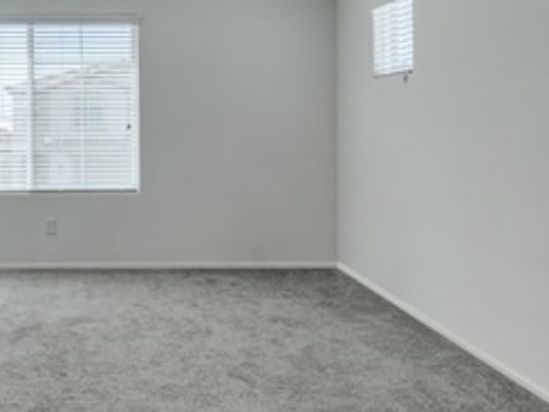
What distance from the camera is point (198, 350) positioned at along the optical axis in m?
4.02

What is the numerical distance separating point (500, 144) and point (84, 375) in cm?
241

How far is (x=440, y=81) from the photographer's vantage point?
449 centimetres

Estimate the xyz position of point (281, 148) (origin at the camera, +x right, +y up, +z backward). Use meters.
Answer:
(0.03, 0.50, -6.17)

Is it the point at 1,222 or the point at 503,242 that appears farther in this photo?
the point at 1,222

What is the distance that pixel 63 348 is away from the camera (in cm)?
391

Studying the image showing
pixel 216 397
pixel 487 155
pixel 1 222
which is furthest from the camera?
pixel 1 222

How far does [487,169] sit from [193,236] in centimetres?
274

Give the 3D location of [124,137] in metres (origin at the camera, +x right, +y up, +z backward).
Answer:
(-1.28, 0.58, -5.89)

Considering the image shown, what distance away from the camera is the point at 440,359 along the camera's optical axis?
13.6 ft

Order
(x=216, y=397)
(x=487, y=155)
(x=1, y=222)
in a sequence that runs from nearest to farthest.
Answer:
1. (x=216, y=397)
2. (x=487, y=155)
3. (x=1, y=222)

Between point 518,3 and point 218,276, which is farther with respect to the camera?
point 218,276

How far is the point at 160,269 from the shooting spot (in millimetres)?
5953

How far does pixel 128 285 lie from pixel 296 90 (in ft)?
7.21

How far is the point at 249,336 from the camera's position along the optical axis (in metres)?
4.31

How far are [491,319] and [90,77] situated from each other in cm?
352

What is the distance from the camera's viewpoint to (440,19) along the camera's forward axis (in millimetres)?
4441

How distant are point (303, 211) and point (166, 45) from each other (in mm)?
1839

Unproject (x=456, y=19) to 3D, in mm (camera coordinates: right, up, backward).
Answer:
(1007, 1085, -4264)

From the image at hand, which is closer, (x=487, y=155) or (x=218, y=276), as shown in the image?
(x=487, y=155)

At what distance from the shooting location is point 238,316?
473 cm

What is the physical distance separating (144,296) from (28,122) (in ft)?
6.07

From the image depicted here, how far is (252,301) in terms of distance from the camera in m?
5.13
